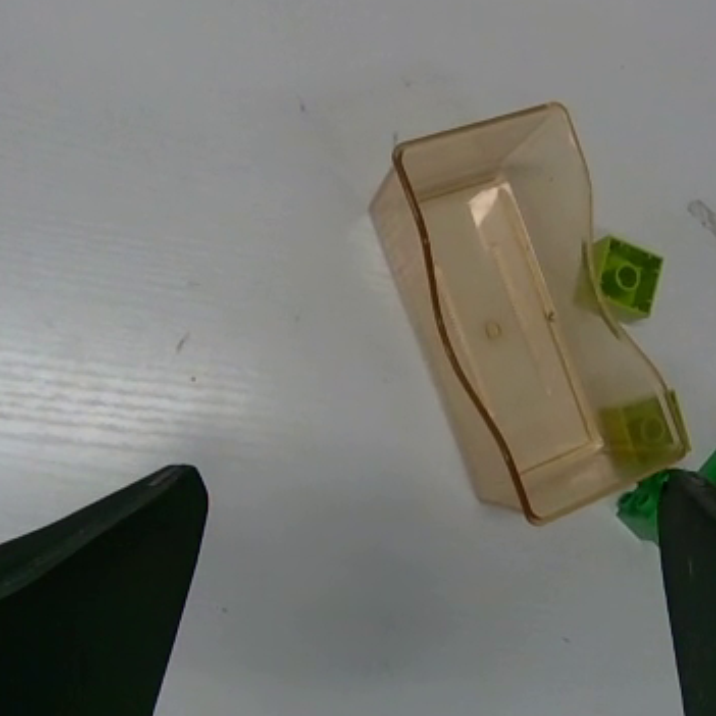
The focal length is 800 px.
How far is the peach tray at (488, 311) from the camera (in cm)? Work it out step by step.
Physical span: about 8.7 cm
Edge pixels: (422, 352), (601, 284)
Span in pixels = sqrt((601 - 422)^2 + (352 - 284)^2) = 191 px
Depth = focal length * physical span / span in pixels = 800 * 8.7 / 191 = 36.4 cm
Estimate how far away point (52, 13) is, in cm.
33.4
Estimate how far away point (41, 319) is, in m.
0.325
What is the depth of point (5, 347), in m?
0.321
